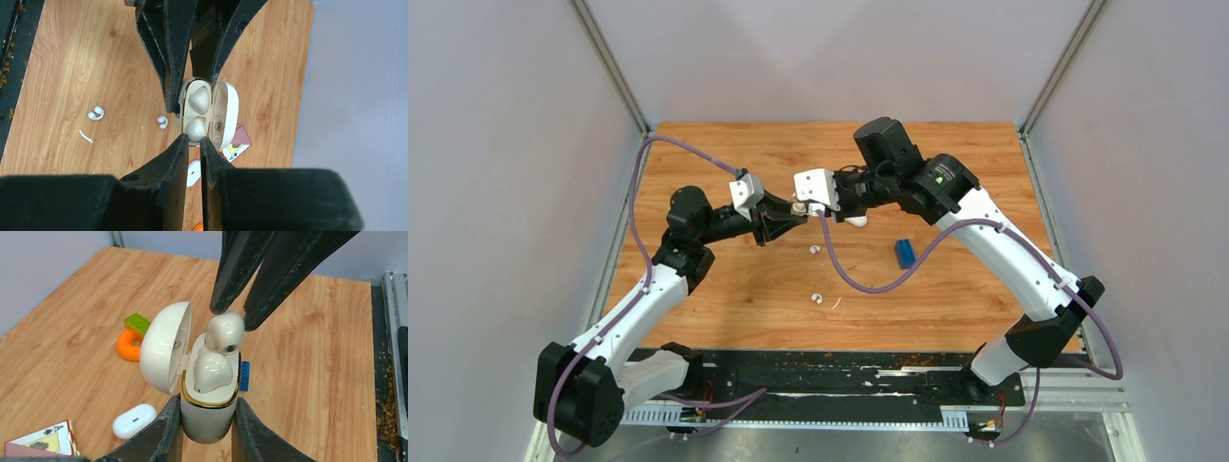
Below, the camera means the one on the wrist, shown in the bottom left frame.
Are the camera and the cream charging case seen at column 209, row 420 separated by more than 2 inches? Yes.
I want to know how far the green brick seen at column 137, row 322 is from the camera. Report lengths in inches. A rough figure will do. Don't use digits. Twenty-three inches.
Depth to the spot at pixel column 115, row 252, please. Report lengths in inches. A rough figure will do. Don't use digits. Thirty-four inches.
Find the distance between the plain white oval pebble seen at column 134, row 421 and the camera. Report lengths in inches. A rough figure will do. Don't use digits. Seventeen inches.
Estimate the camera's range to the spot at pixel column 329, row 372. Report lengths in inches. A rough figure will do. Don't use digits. Twenty inches.
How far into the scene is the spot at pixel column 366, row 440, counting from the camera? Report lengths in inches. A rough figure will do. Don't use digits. Seventeen inches.
